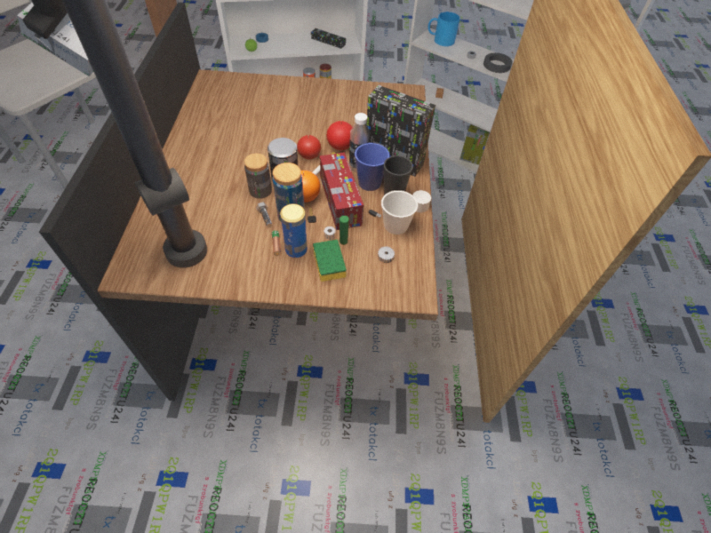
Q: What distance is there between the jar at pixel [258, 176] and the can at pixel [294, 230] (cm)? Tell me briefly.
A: 21.8 cm
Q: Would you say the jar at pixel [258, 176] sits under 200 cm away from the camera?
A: yes
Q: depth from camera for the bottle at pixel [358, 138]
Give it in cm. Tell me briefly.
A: Around 119.9 cm.
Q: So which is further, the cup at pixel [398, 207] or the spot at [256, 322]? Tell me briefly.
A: The spot at [256, 322] is further away.
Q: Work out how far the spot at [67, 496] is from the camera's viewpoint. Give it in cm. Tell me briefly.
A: Roughly 136.6 cm.
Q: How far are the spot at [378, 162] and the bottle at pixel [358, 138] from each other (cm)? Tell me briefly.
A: Approximately 8.7 cm.
